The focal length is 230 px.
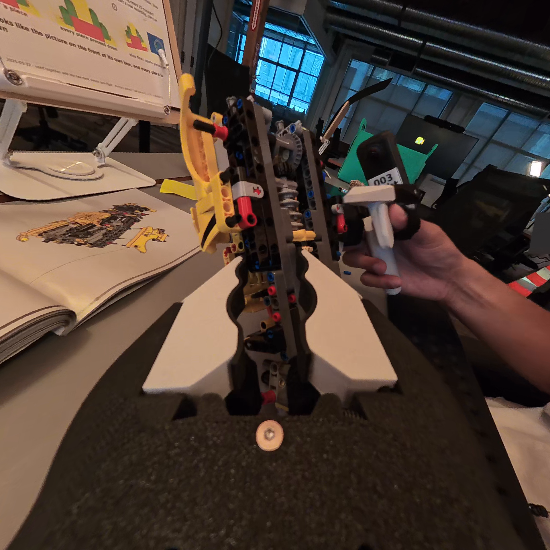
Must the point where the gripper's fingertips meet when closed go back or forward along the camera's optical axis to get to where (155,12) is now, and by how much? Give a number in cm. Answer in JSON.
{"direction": "forward", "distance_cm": 20.9}

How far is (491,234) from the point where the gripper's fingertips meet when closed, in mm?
1199

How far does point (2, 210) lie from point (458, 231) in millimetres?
1426

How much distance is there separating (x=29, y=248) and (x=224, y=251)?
208 millimetres

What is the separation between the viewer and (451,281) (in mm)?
265

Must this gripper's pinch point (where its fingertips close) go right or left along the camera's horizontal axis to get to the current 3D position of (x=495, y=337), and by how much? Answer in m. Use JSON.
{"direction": "right", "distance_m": 0.257}

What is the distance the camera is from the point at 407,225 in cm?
22.5

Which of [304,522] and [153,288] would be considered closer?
[304,522]

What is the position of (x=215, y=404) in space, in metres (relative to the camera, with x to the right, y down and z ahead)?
(-0.015, 0.033, 0.058)

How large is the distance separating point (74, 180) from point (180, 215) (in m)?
0.172

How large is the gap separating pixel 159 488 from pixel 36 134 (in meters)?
2.760

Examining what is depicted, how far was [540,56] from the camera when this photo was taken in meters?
3.518

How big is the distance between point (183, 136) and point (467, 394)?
343 millimetres

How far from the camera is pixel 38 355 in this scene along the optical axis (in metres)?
0.166

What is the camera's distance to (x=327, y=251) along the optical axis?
0.170 metres

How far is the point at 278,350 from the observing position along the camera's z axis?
149mm

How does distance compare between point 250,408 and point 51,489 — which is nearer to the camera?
point 51,489

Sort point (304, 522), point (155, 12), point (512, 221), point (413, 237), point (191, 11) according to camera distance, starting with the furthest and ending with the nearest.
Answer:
point (191, 11) > point (512, 221) > point (155, 12) > point (413, 237) > point (304, 522)

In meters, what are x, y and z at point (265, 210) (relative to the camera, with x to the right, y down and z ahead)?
(-0.005, -0.038, 0.134)

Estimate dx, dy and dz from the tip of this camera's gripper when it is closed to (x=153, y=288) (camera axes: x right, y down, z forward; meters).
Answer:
(-0.131, 0.029, 0.098)

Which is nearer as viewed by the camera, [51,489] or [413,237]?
[51,489]

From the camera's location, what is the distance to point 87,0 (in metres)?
0.284

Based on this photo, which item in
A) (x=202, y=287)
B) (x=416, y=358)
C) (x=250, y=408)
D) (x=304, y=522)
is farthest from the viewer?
(x=250, y=408)

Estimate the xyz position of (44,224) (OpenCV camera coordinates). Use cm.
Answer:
(-26.2, -5.8, 26.2)

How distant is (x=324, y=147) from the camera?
1512mm

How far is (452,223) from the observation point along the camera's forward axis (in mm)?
1142

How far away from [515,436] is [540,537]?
0.109m
